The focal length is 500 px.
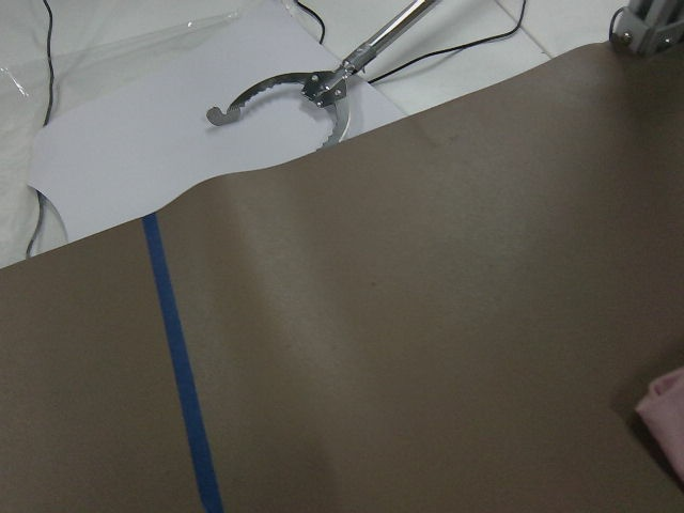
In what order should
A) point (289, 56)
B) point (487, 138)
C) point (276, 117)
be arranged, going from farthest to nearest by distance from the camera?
point (289, 56), point (276, 117), point (487, 138)

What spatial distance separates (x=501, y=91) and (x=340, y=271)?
186 millimetres

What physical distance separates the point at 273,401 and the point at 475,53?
444 mm

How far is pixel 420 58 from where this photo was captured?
544 mm

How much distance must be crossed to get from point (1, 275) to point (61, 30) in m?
0.459

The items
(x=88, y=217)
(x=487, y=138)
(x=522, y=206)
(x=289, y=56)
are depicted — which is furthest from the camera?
(x=289, y=56)

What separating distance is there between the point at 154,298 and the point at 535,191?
0.252 m

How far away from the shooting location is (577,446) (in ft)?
0.801

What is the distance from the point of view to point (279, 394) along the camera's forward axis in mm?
273

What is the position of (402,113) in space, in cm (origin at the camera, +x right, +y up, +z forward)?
(6.0, 14.5, 49.6)

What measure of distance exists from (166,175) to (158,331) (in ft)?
0.787

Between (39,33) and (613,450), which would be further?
(39,33)

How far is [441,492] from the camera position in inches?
9.51

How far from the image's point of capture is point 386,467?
0.820 ft

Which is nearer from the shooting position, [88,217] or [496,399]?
[496,399]

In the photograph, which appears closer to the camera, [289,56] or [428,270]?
[428,270]

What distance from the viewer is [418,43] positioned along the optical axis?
1.834ft

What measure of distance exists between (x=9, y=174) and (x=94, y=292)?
30.2cm

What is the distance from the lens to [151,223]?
1.113ft

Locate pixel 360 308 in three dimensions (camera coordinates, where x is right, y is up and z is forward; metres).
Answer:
(0.011, -0.029, 0.294)

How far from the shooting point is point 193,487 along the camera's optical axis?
10.02 inches

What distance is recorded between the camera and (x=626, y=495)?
0.231m

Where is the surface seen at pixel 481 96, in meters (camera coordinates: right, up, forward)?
(0.102, 0.119, 0.364)
